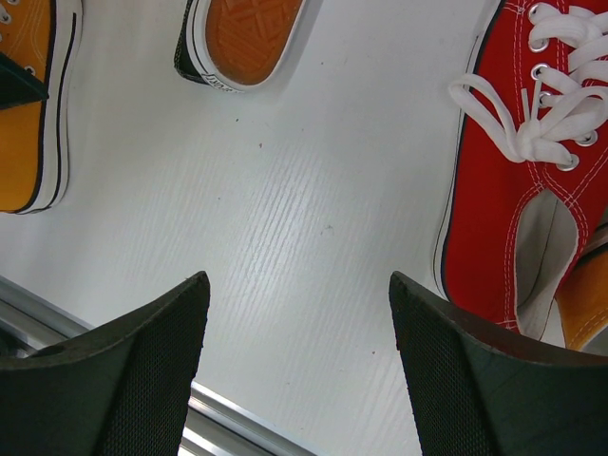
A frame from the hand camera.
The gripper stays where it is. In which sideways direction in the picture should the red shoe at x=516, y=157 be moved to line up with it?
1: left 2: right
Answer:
1
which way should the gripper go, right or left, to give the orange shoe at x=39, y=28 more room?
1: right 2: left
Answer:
1
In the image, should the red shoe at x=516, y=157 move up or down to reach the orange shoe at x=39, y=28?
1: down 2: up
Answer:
2
